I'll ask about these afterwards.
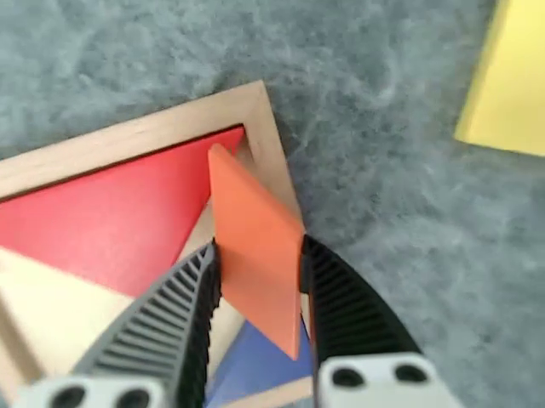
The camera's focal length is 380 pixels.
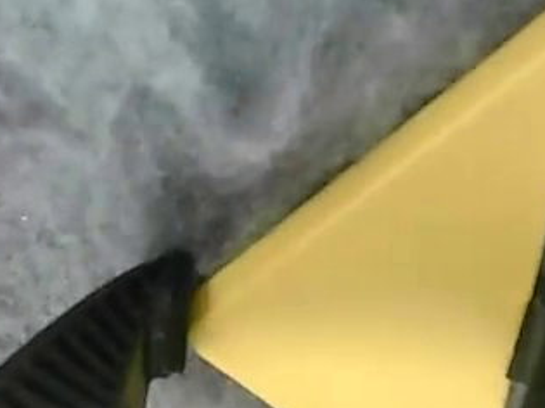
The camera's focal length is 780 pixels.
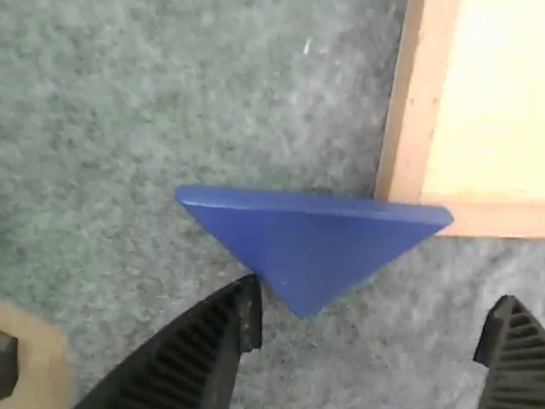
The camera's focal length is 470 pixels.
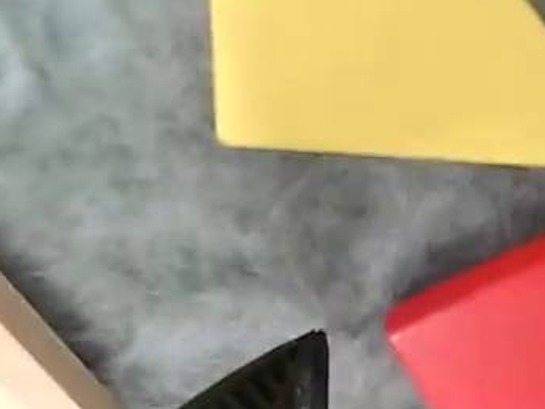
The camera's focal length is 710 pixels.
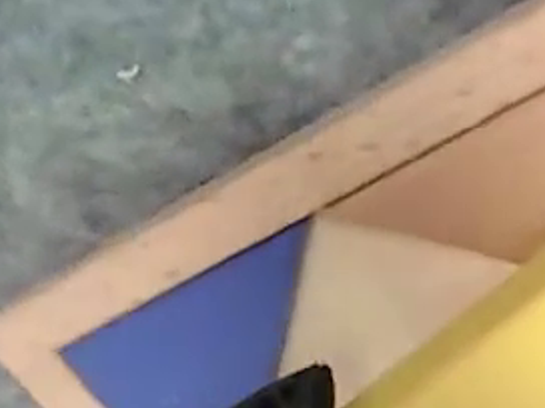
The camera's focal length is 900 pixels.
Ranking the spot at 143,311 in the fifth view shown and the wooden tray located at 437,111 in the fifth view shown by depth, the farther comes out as the spot at 143,311 in the fifth view shown.
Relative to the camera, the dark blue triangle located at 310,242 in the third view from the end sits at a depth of 0.118 metres.
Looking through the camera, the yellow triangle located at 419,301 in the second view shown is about 0.106 metres away.
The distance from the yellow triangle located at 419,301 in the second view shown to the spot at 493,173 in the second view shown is 0.021 metres.
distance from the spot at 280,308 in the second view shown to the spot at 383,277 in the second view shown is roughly 0.015 metres
